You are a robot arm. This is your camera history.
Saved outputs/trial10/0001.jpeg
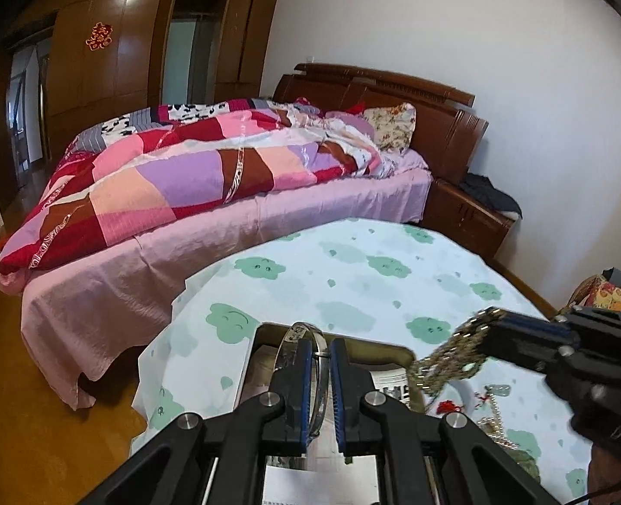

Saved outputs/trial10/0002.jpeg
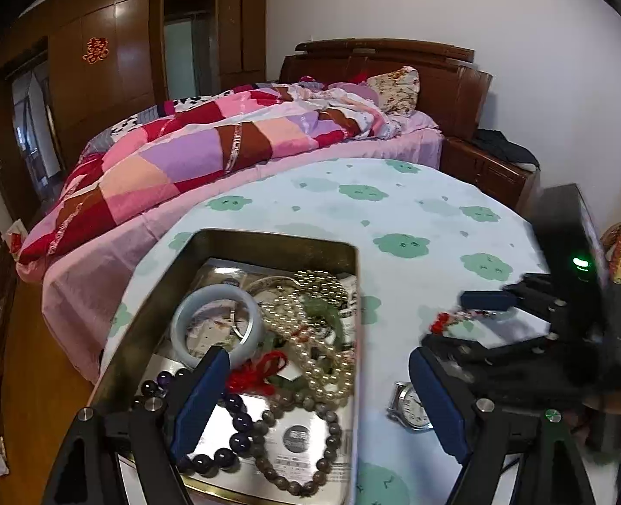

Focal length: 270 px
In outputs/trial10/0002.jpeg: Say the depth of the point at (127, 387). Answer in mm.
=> 136 millimetres
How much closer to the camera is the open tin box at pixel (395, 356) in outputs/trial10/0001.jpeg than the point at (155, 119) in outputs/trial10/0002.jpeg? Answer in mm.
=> 1167 millimetres
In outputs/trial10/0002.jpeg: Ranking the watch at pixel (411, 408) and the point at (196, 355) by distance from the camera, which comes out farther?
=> the point at (196, 355)
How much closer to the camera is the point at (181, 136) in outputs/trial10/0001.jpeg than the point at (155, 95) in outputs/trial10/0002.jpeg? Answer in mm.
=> 1403 millimetres
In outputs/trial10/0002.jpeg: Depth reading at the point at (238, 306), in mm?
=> 216 millimetres
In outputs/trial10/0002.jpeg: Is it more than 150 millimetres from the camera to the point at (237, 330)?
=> yep
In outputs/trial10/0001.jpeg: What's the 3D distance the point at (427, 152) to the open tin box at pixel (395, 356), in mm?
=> 1617 millimetres
